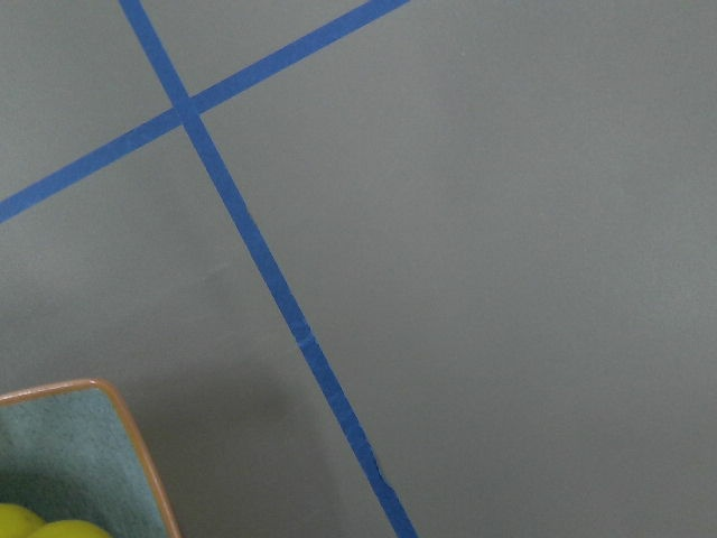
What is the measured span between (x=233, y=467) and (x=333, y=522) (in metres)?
0.061

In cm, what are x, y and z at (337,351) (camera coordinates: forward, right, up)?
(27.8, -1.1, -4.3)

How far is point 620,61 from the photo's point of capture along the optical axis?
270 millimetres

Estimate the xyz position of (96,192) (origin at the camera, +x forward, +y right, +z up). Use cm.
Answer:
(27.9, -14.0, 4.2)

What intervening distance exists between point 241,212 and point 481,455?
0.598 feet

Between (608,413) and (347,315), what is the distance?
14.8cm

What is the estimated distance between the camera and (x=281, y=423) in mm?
280

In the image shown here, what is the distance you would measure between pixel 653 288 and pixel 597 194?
0.189ft

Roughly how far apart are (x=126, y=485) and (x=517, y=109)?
10.29 inches

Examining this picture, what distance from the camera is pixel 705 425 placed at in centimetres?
27.4

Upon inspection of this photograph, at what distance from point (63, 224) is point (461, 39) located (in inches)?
9.20

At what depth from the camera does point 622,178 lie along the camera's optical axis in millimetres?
272

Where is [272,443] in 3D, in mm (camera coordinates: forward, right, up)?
(280, -46, -93)

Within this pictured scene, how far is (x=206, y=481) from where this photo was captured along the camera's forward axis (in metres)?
0.281

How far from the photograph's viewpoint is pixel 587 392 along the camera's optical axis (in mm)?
276

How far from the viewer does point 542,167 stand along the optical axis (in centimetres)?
27.3

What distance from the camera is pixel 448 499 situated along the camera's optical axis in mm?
279

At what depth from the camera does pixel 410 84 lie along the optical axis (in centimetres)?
27.3
